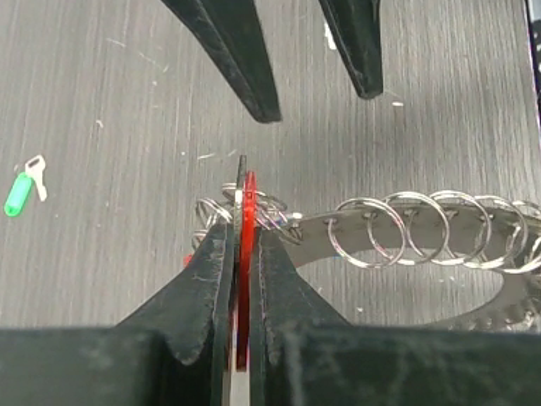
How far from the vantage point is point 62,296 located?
1.694ft

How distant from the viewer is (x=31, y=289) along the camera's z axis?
53.4 centimetres

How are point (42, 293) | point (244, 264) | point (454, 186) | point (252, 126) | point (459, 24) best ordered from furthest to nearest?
point (42, 293) → point (252, 126) → point (459, 24) → point (454, 186) → point (244, 264)

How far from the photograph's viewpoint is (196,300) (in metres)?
0.092

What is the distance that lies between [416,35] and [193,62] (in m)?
0.208

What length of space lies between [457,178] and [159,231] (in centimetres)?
25.2

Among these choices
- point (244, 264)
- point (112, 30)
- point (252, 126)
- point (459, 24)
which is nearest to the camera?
point (244, 264)

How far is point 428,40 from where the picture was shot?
1.416 feet

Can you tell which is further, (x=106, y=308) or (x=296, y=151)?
(x=106, y=308)

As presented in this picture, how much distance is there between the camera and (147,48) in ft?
1.812

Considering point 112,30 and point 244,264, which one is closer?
point 244,264

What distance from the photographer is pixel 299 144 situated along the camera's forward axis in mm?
455

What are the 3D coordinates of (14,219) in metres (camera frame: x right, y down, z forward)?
(-0.268, 0.017, 0.567)

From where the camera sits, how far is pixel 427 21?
1.432ft

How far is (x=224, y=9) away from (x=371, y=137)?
28.1 cm

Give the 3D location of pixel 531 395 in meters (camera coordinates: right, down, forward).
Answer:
(0.015, 0.011, 0.033)

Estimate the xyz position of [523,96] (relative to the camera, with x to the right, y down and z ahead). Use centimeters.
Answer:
(17.9, -7.5, 39.3)

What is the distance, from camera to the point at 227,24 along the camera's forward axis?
16.6 cm

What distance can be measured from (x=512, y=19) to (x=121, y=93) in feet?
1.181

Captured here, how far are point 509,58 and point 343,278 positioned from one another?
201 mm

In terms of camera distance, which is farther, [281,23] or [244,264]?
[281,23]

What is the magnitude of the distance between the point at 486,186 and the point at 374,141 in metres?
0.089

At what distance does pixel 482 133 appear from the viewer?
39.8cm
